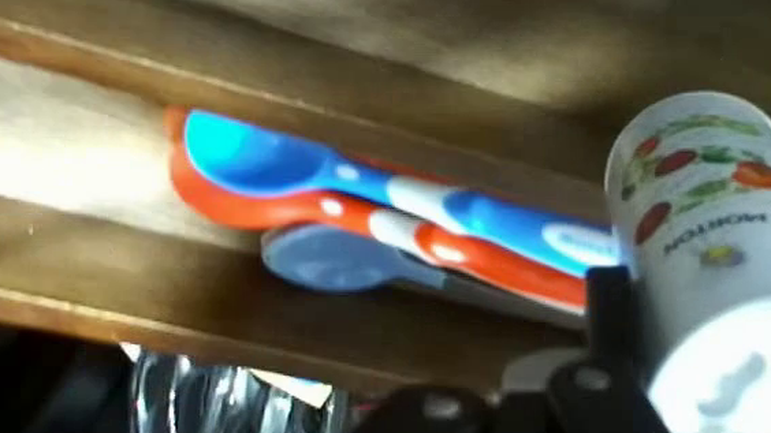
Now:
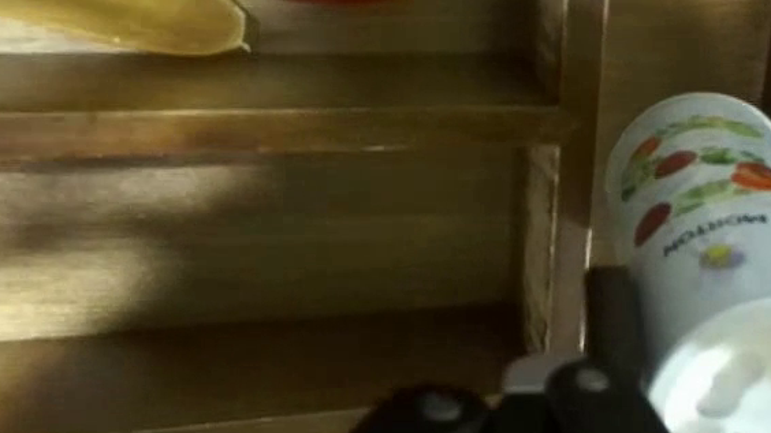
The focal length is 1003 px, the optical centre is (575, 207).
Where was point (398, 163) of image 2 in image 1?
[768, 17]
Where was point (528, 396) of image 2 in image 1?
on the gripper
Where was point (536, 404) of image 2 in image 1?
on the gripper
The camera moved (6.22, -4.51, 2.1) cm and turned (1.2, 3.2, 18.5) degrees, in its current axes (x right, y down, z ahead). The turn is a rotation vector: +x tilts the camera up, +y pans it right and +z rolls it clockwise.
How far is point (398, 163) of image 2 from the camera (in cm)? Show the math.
Match in image 1: (768, 17)
Lens distortion: small
Without the rotation = (768, 17) rotated by (-1.2, -3.2, -18.5) degrees = (645, -2)
Parallax in x = 645 − 398 = 247 px
Pixels from centre = 645 − 575 = 70 px
Depth = (focal length × move right − pixels from centre × move ahead) / parallax = (1003 × 6.22 − 70 × 2.1) / 247 = (6238.66 − 147) / 247 = 6091.66 / 247 = 24.7 cm
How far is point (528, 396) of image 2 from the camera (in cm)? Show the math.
Match in image 1: it moves with the camera, so can't triangulate
Depth by eye ≈ 13.0 cm
